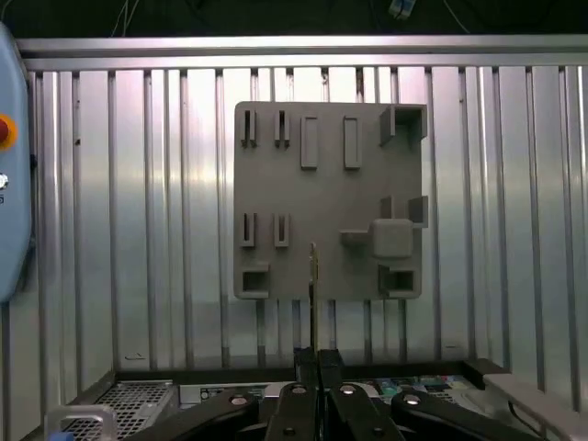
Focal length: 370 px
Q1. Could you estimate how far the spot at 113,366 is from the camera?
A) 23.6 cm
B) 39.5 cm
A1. B

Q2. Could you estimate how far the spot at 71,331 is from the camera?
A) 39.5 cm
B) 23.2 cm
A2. A

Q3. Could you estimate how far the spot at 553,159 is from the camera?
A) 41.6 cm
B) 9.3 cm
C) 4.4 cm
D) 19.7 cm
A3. A

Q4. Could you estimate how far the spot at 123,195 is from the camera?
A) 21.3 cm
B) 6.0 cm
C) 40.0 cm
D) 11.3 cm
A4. C

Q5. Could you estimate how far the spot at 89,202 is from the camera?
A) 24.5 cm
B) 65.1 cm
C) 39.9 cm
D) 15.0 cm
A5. C

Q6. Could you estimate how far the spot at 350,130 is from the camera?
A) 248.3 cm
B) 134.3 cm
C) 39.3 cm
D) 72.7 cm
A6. C

